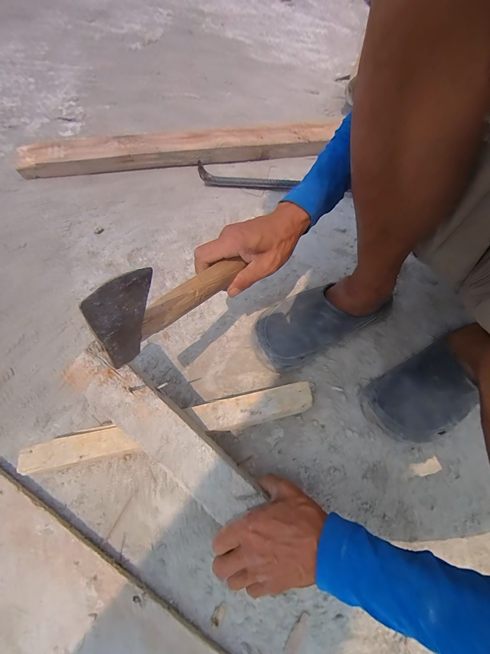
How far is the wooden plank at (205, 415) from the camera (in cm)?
37.1
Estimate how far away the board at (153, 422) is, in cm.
32.9
